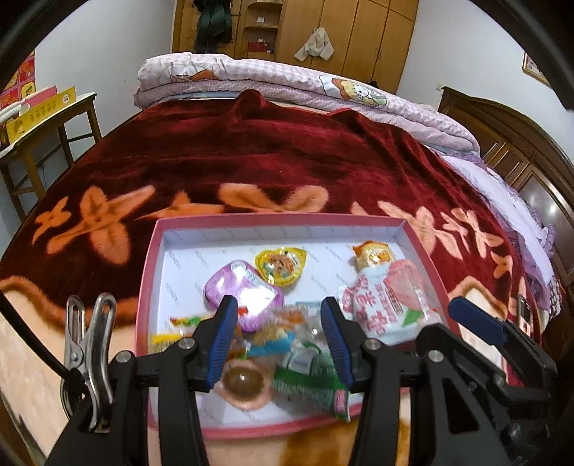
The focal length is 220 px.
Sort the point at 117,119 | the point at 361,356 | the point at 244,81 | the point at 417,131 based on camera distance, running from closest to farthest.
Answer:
the point at 361,356
the point at 244,81
the point at 417,131
the point at 117,119

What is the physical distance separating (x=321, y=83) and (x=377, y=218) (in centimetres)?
80.9

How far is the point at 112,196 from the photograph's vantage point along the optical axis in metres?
0.232

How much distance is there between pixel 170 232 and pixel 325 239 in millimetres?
159

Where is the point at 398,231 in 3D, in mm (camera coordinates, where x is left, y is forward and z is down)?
(-153, 249, -18)

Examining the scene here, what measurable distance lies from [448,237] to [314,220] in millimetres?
253

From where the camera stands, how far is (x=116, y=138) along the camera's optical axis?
394mm

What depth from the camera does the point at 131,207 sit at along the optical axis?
22.6 centimetres

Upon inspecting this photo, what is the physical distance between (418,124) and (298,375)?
1210 mm

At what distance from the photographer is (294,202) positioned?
27.0 cm

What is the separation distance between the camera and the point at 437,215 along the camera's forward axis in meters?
0.347

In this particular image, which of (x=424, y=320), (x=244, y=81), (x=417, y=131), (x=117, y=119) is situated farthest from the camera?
(x=117, y=119)

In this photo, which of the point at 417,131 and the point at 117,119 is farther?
the point at 117,119

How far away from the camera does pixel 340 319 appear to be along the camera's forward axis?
94 mm

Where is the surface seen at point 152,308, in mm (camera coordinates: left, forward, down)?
(99, 149, 50)

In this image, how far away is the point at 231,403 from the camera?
125mm

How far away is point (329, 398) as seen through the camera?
0.106 m

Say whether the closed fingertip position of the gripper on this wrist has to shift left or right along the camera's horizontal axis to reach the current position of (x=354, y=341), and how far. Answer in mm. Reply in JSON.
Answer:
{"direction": "right", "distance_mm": 31}

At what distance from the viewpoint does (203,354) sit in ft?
0.233

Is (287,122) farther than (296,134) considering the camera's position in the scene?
Yes

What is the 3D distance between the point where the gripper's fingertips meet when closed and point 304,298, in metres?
0.064

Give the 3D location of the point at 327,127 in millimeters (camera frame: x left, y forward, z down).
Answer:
(-143, 565, -344)

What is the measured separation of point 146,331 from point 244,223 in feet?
0.421

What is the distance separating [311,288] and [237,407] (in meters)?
0.121

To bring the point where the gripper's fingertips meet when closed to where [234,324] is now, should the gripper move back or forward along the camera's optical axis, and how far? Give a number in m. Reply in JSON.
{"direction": "back", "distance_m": 0.023}

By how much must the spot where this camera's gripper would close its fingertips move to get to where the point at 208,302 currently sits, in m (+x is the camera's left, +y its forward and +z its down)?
(0.054, 0.030, 0.010)
